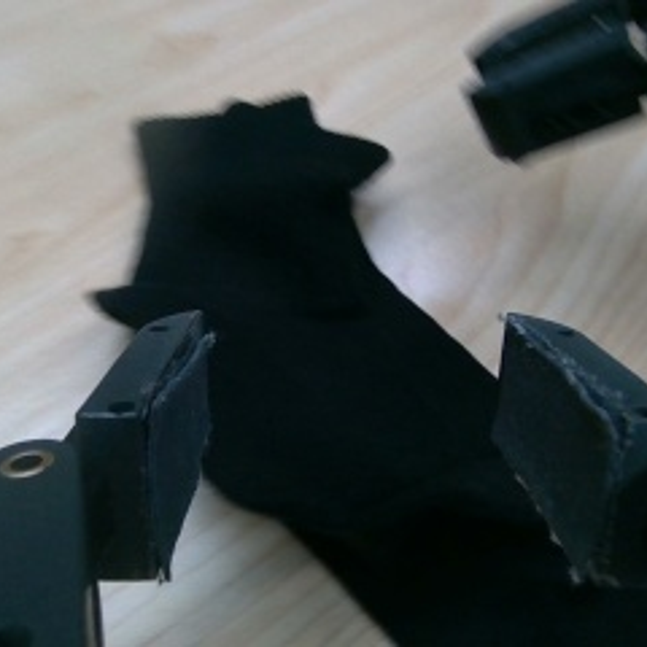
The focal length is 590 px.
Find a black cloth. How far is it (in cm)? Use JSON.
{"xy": [354, 451], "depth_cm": 17.0}
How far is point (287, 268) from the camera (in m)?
0.200
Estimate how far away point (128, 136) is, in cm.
24.2
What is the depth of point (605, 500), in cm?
7.1
